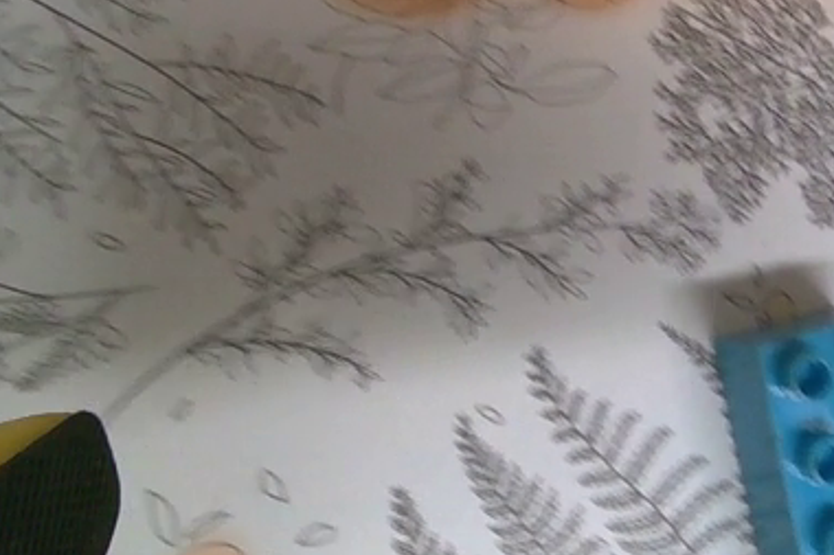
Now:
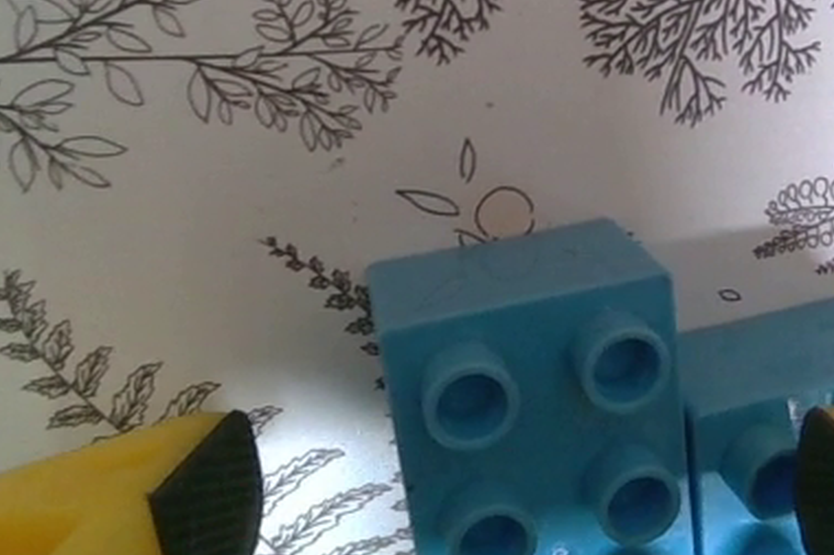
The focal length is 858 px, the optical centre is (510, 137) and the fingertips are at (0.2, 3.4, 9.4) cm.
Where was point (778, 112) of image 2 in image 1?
out of view
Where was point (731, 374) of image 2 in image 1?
out of view
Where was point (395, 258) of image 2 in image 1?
[727, 333]
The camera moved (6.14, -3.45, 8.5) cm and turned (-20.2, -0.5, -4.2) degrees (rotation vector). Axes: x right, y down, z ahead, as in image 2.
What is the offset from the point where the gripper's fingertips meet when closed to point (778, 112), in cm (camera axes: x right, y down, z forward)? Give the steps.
In image 1: out of view, so can't triangulate
Depth by eye: about 11.1 cm
Right of the camera = (x - centre x) * depth / focal length = (778 - 510) * 11.1 / 858 = 3.5 cm
Down from the camera = (y - centre y) * depth / focal length = (112 - 137) * 11.1 / 858 = -0.3 cm
From the fingertips = (right, down, depth) - fingertips = (3.5, -0.3, 11.1) - (0.2, 3.4, 9.4) = (3.3, -3.7, 1.7) cm
Would closing now pinch that exact spot? no
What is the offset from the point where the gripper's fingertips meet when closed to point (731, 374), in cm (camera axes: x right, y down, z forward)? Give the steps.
In image 1: out of view, so can't triangulate
Depth by eye: about 10.5 cm
Right of the camera = (x - centre x) * depth / focal length = (731 - 510) * 10.5 / 858 = 2.7 cm
Down from the camera = (y - centre y) * depth / focal length = (374 - 137) * 10.5 / 858 = 2.9 cm
From the fingertips = (right, down, depth) - fingertips = (2.7, 2.9, 10.5) - (0.2, 3.4, 9.4) = (2.5, -0.5, 1.1) cm
Would closing now pinch that exact spot? maybe
